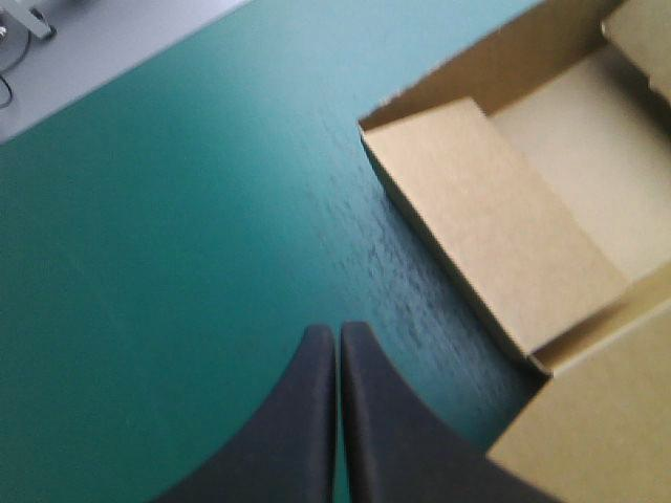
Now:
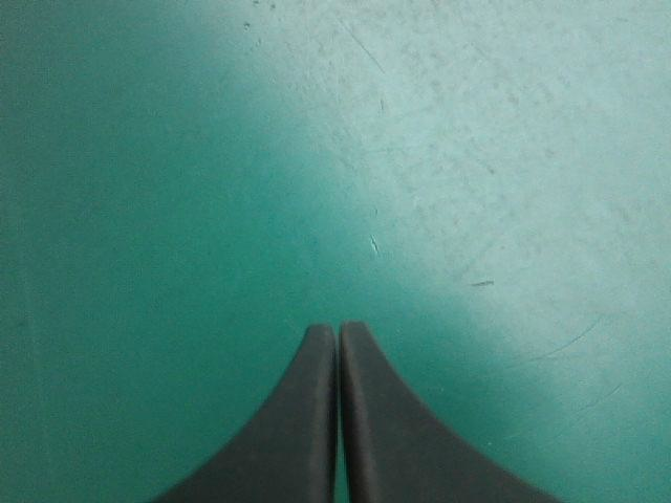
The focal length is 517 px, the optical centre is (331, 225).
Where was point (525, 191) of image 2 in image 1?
out of view
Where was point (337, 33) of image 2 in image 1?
hidden
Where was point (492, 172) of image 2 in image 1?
out of view
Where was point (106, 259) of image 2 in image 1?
out of view
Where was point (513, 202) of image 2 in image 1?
out of view
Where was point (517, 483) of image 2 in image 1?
on the gripper
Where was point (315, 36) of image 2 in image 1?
hidden
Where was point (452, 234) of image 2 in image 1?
out of view
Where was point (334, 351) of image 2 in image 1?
on the gripper
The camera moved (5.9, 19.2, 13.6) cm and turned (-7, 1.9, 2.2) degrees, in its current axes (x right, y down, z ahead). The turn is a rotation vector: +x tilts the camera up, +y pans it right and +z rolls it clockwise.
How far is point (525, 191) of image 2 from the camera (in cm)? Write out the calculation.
Match in image 1: out of view, so can't triangulate
Depth ≈ 23.0 cm
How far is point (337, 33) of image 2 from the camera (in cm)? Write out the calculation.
Match in image 1: hidden, so can't triangulate
Depth ≈ 26.4 cm
